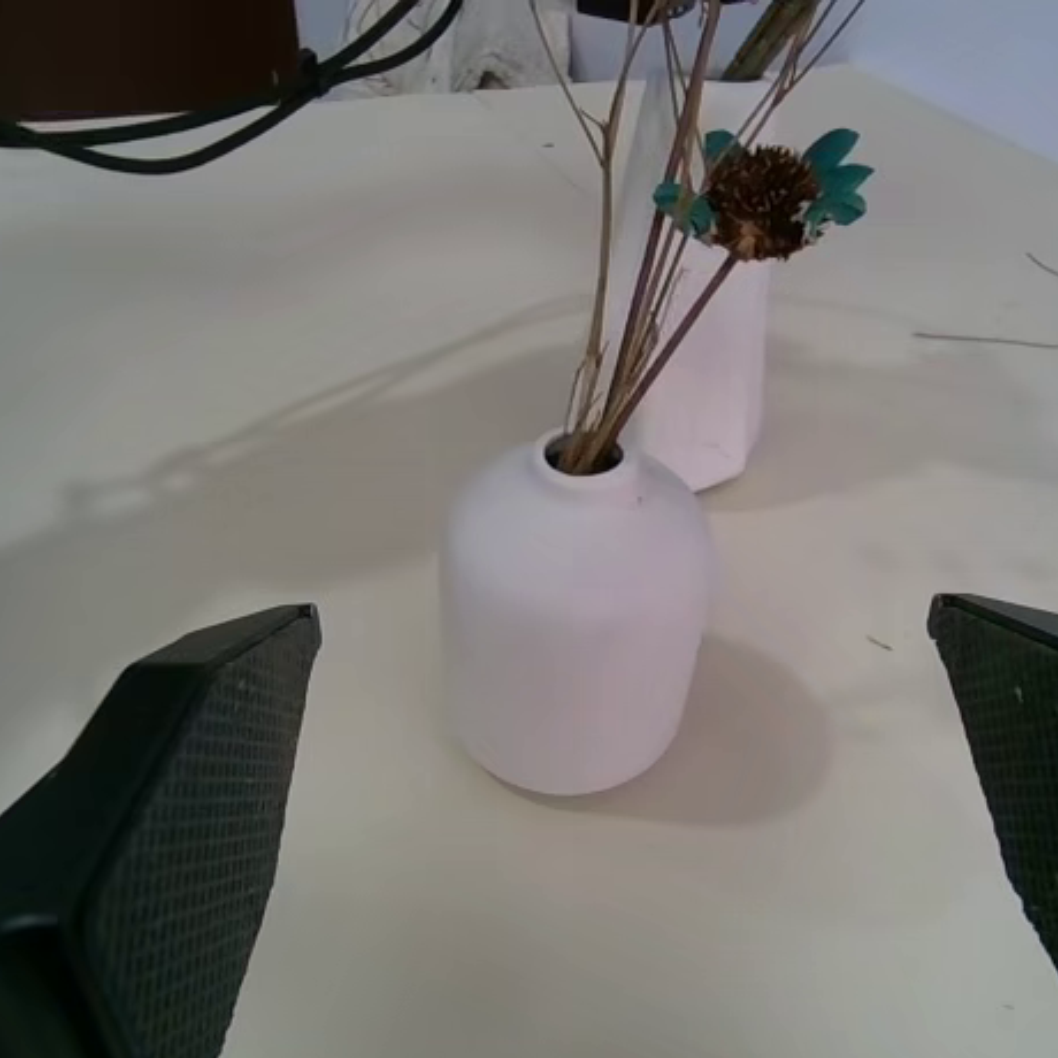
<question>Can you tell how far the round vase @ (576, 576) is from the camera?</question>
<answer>Roughly 208 mm</answer>
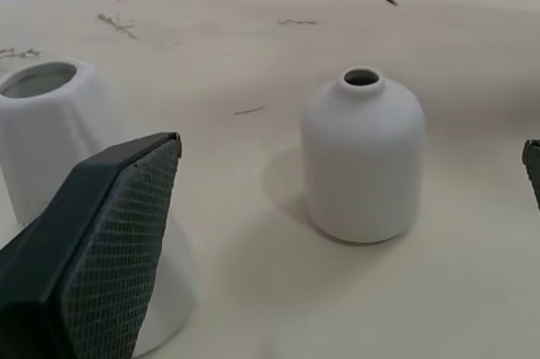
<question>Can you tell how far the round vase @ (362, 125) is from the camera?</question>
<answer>Roughly 263 mm</answer>
